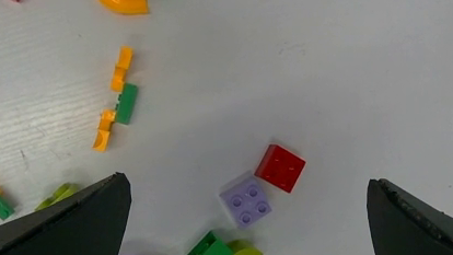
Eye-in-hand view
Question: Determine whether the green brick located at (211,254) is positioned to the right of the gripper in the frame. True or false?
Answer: False

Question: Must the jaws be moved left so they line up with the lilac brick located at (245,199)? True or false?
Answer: True

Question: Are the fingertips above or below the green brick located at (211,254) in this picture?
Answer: Above

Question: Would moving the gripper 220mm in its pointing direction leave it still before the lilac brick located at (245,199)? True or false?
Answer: False

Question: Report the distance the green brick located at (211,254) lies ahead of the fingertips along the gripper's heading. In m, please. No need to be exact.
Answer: About 0.06m

